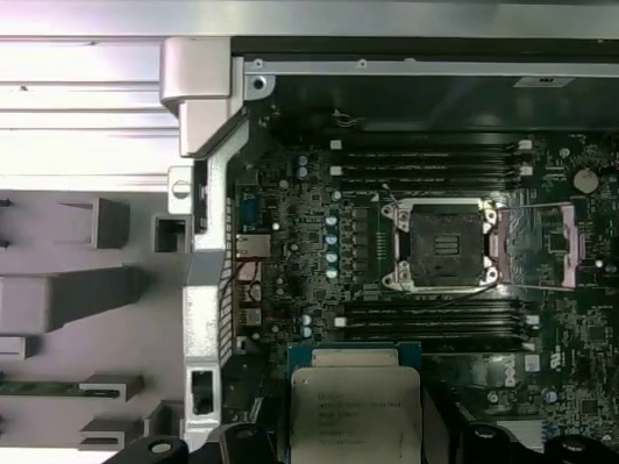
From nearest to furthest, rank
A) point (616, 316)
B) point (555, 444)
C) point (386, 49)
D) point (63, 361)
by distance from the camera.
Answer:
point (555, 444)
point (386, 49)
point (616, 316)
point (63, 361)

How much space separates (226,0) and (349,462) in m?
0.377

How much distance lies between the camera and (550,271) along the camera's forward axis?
36.4 cm

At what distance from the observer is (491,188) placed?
364mm

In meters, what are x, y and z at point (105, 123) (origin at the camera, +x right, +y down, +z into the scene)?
(-0.172, -0.092, 0.392)

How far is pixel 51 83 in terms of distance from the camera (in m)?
0.395

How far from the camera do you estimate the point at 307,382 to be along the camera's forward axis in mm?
152

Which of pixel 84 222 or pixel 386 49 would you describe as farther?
pixel 84 222

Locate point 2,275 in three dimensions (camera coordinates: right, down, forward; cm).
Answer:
(-25.0, 3.5, 38.3)

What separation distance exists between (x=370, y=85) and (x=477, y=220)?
170mm

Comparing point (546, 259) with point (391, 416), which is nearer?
point (391, 416)

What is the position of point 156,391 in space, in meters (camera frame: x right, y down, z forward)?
(-0.124, 0.129, 0.379)

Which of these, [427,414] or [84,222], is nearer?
[427,414]

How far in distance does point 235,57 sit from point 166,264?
210 millimetres

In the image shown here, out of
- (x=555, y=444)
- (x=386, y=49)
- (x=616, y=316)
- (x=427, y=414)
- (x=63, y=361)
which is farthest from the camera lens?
(x=63, y=361)

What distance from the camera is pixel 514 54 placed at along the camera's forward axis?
218 millimetres

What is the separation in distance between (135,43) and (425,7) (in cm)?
25.2

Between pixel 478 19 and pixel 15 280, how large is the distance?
0.398 metres

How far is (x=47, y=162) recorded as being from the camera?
392 millimetres

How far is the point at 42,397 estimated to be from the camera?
1.176 feet

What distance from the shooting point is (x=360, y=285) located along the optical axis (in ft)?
1.200

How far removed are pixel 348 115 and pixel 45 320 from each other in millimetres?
225

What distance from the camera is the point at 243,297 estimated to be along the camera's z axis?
0.352 meters
